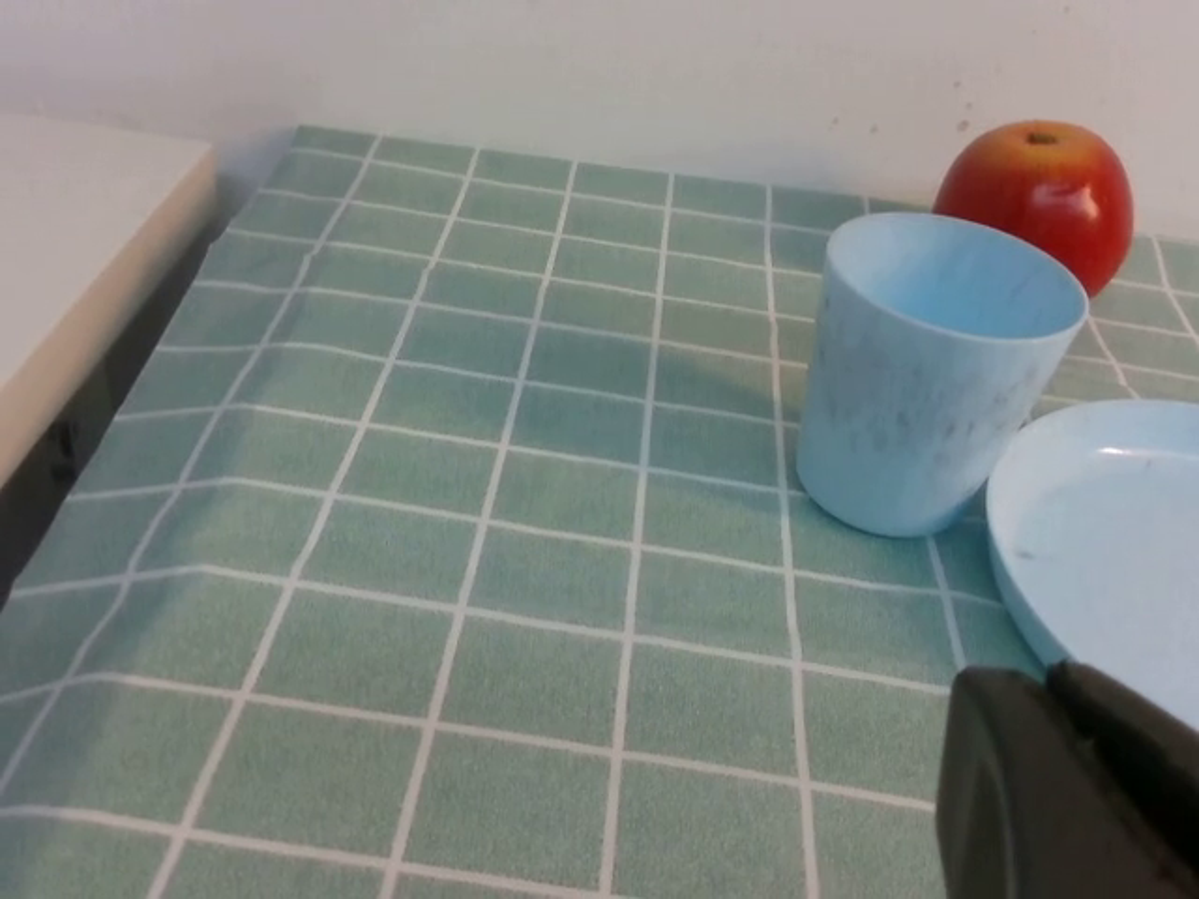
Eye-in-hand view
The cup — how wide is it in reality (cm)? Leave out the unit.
7.0
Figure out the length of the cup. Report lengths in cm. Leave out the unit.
10.7
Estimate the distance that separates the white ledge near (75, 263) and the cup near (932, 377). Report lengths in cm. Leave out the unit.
33.5
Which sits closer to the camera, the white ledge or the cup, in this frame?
cup
